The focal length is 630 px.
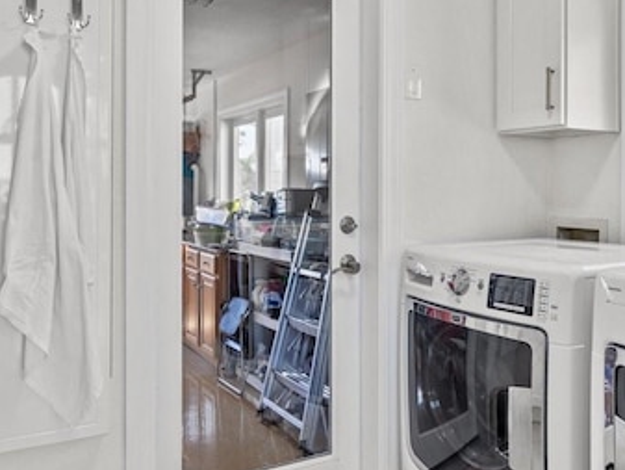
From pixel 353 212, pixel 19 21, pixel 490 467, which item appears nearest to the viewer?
pixel 19 21

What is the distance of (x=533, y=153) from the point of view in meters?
2.61

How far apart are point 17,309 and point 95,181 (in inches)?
15.1

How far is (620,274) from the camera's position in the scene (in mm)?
1525

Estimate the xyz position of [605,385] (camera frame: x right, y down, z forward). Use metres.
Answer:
(0.69, 0.35, 1.54)

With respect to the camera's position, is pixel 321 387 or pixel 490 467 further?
pixel 321 387

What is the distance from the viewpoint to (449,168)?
238 cm

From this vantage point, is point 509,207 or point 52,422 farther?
point 509,207

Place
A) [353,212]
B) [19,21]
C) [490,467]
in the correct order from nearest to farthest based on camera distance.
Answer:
1. [19,21]
2. [490,467]
3. [353,212]

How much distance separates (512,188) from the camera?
2558 millimetres

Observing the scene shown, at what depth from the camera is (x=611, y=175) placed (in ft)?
7.94

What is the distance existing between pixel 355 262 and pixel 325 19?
89 centimetres

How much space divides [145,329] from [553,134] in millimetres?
1739

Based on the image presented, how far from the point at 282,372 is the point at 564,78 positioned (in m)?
1.44

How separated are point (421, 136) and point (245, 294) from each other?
0.86m

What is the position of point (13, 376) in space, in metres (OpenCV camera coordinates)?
(-0.76, 0.36, 1.62)

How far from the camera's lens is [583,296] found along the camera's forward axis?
164cm

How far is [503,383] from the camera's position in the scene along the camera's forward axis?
1.82m

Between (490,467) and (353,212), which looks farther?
(353,212)

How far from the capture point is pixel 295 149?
2.24 m

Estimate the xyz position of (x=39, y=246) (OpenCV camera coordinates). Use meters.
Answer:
(-0.70, 0.03, 1.59)

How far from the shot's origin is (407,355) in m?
2.20

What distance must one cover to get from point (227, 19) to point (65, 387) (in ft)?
4.06
